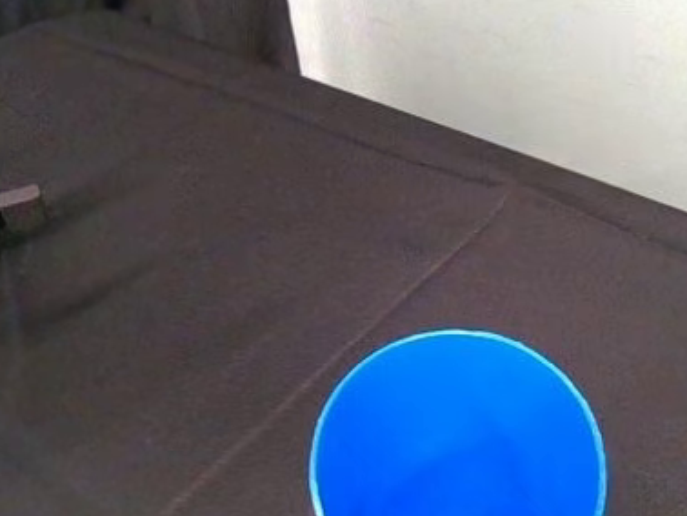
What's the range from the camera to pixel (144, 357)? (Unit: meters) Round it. Roughly 0.40 m
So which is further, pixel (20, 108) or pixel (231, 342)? Pixel (20, 108)
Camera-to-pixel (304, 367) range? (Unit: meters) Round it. Roughly 0.37 m
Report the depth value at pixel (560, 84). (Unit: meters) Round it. Roughly 0.76 m
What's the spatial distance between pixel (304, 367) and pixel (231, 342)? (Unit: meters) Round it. Roughly 0.05 m
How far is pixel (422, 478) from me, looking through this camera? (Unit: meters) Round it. Roughly 0.18 m
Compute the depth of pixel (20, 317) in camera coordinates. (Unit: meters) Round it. Roughly 0.44 m
